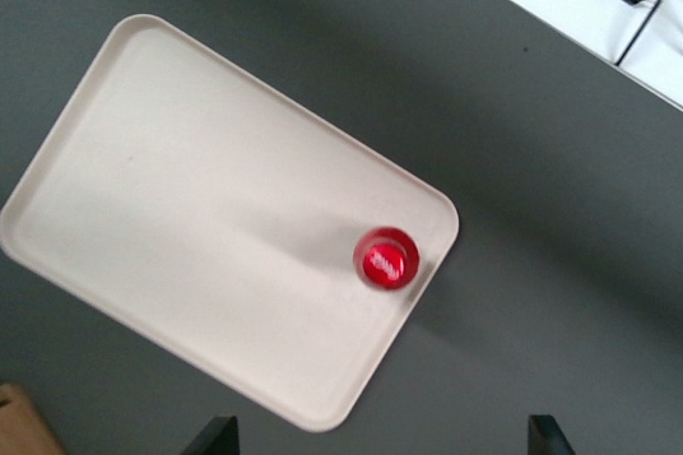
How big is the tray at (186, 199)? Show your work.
Actual size ≈ 38.5 cm
Opposite edges: (58, 121), (398, 329)
Size in the image = sqrt((398 - 58)^2 + (329 - 121)^2) = 399 px
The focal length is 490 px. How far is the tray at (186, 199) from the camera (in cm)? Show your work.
Depth = focal length * actual size / size in the image = 490 * 38.5 / 399 = 47.3 cm
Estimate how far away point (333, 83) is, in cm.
48.1
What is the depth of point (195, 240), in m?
0.478
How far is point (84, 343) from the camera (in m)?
0.477
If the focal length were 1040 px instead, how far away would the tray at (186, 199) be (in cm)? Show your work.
Depth = focal length * actual size / size in the image = 1040 * 38.5 / 399 = 100.4 cm
